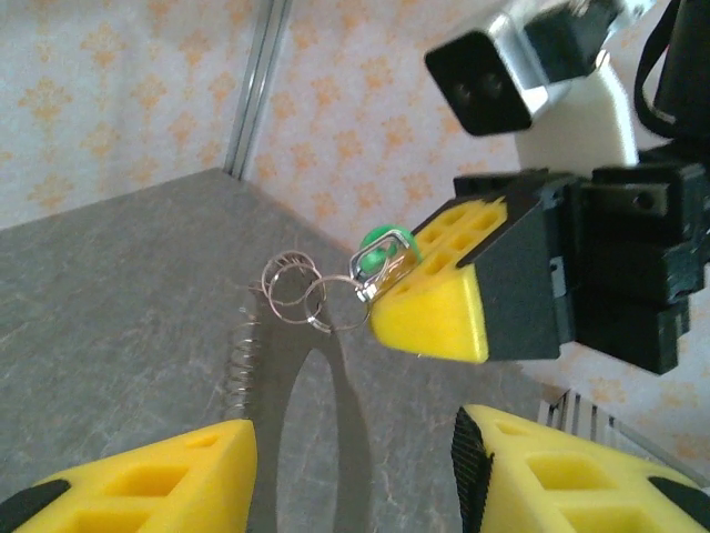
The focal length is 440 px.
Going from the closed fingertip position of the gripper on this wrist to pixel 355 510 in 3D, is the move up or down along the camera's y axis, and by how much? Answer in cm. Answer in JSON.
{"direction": "down", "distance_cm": 20.9}

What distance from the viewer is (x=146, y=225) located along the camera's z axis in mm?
641

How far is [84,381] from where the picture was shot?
43.4 cm

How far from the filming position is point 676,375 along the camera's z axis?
0.630 meters

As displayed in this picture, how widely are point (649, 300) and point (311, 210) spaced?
0.726 metres

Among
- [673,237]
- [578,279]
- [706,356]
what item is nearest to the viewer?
[673,237]

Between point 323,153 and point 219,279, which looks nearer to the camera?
point 219,279

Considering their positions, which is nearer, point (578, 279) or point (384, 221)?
point (578, 279)

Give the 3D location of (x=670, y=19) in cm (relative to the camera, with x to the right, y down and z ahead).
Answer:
(14.0, -10.8, 18.9)

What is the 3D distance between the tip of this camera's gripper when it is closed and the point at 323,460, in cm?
41.0

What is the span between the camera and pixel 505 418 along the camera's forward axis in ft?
0.275

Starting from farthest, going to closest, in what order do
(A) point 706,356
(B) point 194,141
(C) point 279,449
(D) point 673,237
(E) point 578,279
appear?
(B) point 194,141 > (A) point 706,356 > (C) point 279,449 > (E) point 578,279 > (D) point 673,237

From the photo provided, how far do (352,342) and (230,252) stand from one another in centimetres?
23.1

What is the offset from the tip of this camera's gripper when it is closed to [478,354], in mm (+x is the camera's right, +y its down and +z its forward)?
(41, -6, 49)

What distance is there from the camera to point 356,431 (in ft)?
1.663

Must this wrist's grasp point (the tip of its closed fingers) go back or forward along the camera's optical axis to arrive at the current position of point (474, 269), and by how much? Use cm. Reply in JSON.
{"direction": "forward", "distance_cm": 4.5}

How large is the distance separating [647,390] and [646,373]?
0.030 metres

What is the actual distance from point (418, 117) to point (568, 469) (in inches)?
25.90

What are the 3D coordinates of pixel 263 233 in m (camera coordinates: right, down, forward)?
(-0.144, -0.056, 0.730)

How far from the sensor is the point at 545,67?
0.148m

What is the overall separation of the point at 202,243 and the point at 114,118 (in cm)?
20.5

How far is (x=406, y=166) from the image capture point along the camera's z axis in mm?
710

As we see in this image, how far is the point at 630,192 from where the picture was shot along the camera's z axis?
0.145 m

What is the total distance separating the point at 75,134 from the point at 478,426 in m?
0.636

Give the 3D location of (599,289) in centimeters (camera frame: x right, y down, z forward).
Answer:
(9.1, 0.8, 15.8)

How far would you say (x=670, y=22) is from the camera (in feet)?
0.620
